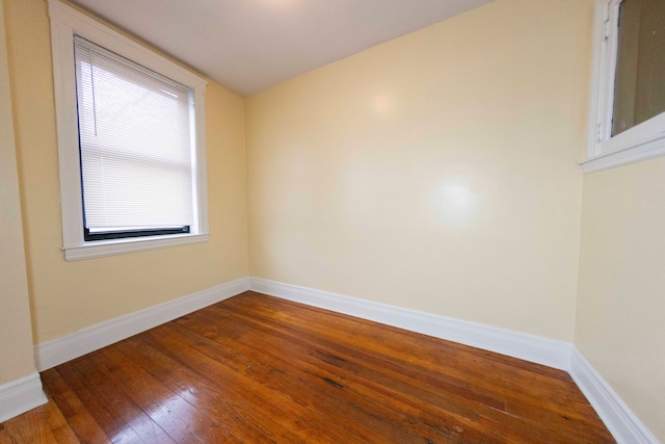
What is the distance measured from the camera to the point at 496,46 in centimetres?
164

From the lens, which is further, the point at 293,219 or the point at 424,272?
the point at 293,219

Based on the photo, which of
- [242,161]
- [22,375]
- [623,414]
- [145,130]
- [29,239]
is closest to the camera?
[623,414]

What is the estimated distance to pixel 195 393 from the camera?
1.35 metres

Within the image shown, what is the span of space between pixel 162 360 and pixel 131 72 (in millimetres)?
2363

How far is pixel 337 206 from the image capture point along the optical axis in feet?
7.86

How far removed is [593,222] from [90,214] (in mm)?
3460

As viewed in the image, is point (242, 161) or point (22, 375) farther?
point (242, 161)

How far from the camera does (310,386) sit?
141cm

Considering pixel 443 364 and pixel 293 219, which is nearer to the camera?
pixel 443 364

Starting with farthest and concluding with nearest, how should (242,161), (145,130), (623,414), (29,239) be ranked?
1. (242,161)
2. (145,130)
3. (29,239)
4. (623,414)

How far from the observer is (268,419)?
118 cm

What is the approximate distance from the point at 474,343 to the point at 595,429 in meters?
0.71

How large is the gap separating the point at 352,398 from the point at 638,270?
1.53 meters

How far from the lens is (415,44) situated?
1.92 metres

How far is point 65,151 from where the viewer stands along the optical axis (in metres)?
1.62

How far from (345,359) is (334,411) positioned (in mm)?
452

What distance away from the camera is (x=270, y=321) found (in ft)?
7.29

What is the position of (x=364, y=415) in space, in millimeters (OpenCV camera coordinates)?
(166, 1014, 1201)

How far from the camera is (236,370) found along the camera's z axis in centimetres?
155

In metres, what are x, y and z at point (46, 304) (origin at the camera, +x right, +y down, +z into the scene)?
(-1.96, 0.56, 1.57)

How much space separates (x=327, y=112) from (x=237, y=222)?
174 cm

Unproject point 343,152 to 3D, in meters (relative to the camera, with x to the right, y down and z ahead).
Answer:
(0.11, -0.70, 2.31)
